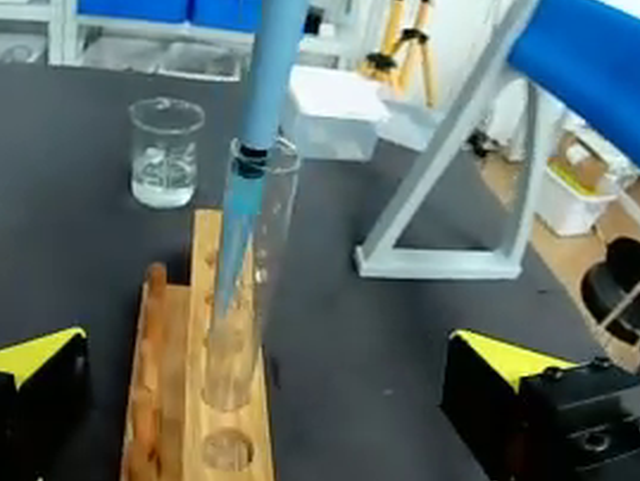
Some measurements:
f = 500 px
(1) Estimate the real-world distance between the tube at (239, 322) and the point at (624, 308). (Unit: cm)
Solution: 116.5 centimetres
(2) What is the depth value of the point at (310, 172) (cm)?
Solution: 54.7 centimetres
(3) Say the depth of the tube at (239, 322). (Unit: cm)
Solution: 17.1 centimetres
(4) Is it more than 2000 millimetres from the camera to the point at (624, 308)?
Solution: no
